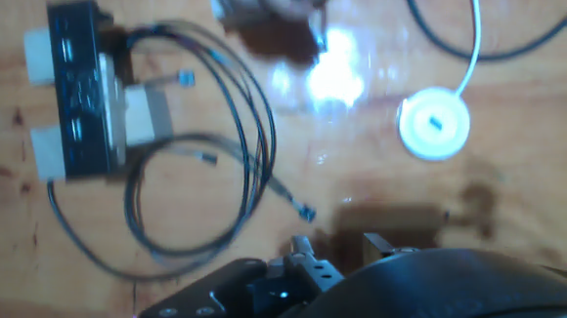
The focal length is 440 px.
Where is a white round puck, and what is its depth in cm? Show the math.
Pixel: (433, 117)
Endpoints: (434, 87), (434, 160)
Apparent size = 160 − 87 = 73 px
True size ≈ 6.6 cm
Depth = focal length × true size ÷ apparent size = 440 × 6.6 ÷ 73 = 39.8 cm
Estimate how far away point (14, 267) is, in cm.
48.9
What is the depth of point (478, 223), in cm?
41.2
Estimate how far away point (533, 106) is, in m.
0.401
